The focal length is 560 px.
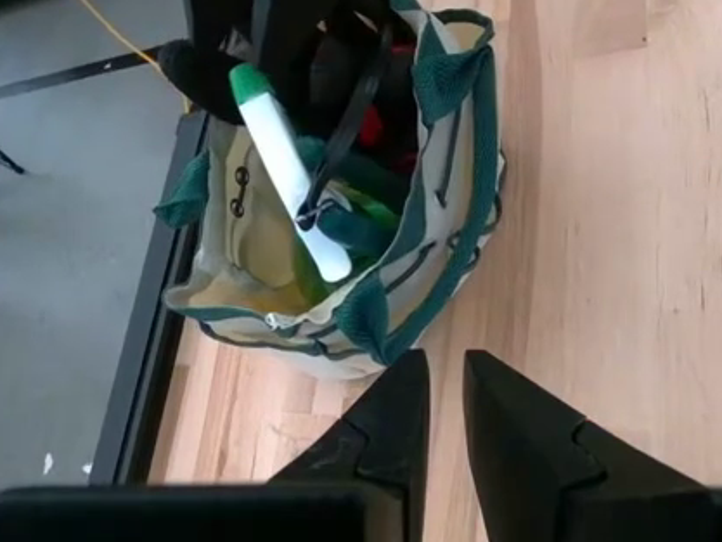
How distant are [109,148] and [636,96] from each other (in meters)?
2.093

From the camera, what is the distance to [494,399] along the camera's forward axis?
3.17 inches

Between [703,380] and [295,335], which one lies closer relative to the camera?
[295,335]

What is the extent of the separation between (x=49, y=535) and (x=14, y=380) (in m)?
2.199

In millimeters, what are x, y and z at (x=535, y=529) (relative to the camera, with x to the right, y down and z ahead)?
(21, 31, 65)

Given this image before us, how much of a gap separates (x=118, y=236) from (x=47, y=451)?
0.696 m

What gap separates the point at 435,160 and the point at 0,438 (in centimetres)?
206.0

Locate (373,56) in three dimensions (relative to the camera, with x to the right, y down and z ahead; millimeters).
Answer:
(6, -96, 252)

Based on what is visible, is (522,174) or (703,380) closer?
(703,380)

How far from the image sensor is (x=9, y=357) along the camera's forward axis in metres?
1.950

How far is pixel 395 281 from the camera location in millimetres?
234

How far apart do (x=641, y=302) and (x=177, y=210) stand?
25.1 centimetres

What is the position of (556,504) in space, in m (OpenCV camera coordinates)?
(0.021, 0.025, 0.058)

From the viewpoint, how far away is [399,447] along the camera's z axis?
0.067 metres

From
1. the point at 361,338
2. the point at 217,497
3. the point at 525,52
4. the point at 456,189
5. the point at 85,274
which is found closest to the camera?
the point at 217,497

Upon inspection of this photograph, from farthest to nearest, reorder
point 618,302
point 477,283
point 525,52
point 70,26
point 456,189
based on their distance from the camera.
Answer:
point 70,26 → point 525,52 → point 477,283 → point 618,302 → point 456,189

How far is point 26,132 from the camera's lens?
2.394m

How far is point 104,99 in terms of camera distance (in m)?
2.222

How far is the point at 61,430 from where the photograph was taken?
172.4cm

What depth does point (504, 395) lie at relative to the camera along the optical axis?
3.20 inches

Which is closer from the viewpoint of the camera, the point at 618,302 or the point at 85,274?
the point at 618,302

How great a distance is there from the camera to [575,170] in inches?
13.66

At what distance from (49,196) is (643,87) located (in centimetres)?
226.6
